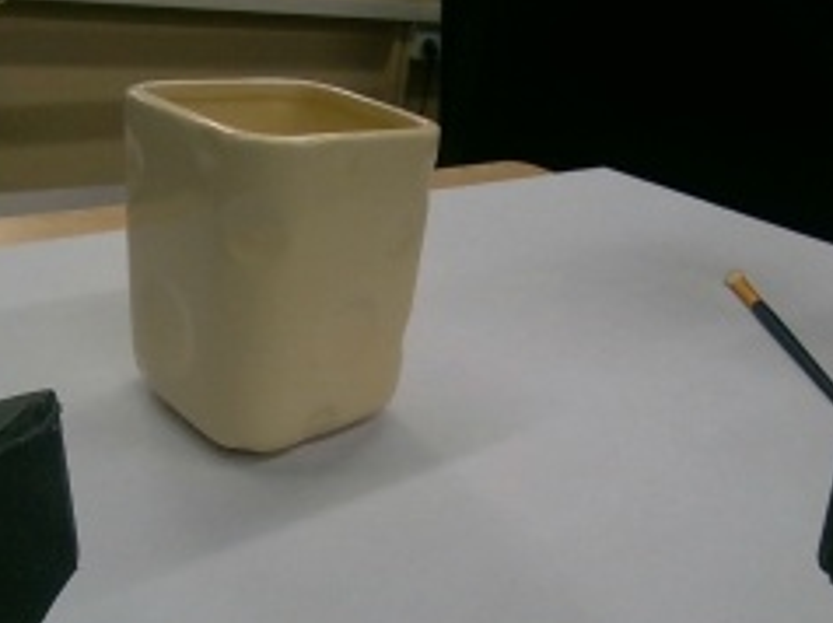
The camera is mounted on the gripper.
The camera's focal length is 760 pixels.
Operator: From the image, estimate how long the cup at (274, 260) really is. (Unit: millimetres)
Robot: About 139 mm
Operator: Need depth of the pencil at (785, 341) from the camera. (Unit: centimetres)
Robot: About 40.9 cm
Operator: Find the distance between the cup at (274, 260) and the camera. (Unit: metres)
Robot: About 0.225 m
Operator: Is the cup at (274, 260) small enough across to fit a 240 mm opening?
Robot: Yep
